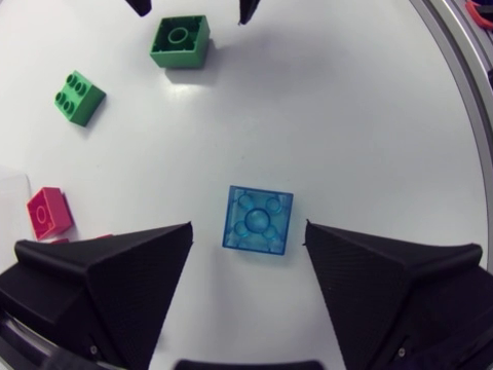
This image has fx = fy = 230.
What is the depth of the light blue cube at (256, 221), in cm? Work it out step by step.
Physical span ≈ 3.1 cm
Edges: (253, 251), (261, 190)
Apparent span = sqrt((261 - 253)^2 + (251 - 190)^2) = 62 px
Distance from the camera = focal length * physical span / apparent span = 230 * 3.1 / 62 = 11.5 cm
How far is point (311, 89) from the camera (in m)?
0.141
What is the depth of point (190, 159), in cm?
14.0
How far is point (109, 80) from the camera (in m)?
0.149
